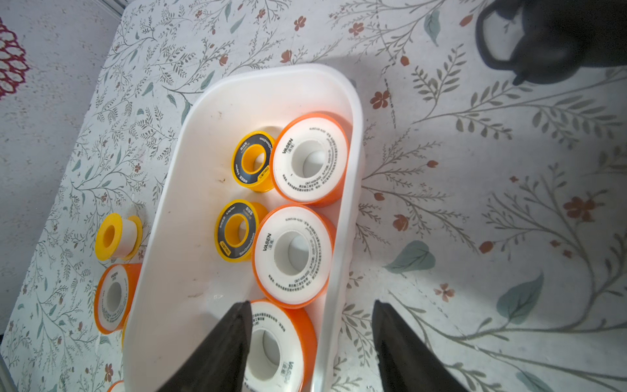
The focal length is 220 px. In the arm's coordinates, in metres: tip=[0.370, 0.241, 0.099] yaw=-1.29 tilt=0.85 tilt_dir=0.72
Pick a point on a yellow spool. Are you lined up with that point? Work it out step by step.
Yellow spool: at (255, 144)
Where the gripper would land, going straight down: (332, 306)
Gap right in the image ≈ -0.091 m
Gap up in the image ≈ 0.124 m
Image right, in the arm's axes = (cos(yaw), sin(yaw)) = (cos(-1.29), sin(-1.29)) = (0.277, -0.961)
Image up, in the arm's axes = (-sin(yaw), cos(yaw)) = (0.961, 0.277)
Move = gap right × image right + gap up × image up = -0.091 × (0.277, -0.961) + 0.124 × (0.961, 0.277) = (0.094, 0.122) m
Target = tip + move = (0.370, 0.241) + (0.094, 0.122) = (0.464, 0.363) m
Distance to move = √(0.094² + 0.122²) = 0.154 m
Lined up (within 0.02 m)? 0.154 ≥ 0.02, so no
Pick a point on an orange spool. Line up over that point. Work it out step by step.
Orange spool: at (120, 276)
Where the gripper would land, going straight down: (332, 306)
Gap right in the image ≈ -0.283 m
Gap up in the image ≈ 0.001 m
Image right, in the arm's axes = (cos(yaw), sin(yaw)) = (cos(-1.29), sin(-1.29)) = (0.277, -0.961)
Image up, in the arm's axes = (-sin(yaw), cos(yaw)) = (0.961, 0.277)
Move = gap right × image right + gap up × image up = -0.283 × (0.277, -0.961) + 0.001 × (0.961, 0.277) = (-0.077, 0.272) m
Target = tip + move = (0.370, 0.241) + (-0.077, 0.272) = (0.293, 0.513) m
Distance to move = √((-0.077)² + 0.272²) = 0.283 m
Lined up already (within 0.02 m)? 0.283 ≥ 0.02, so no
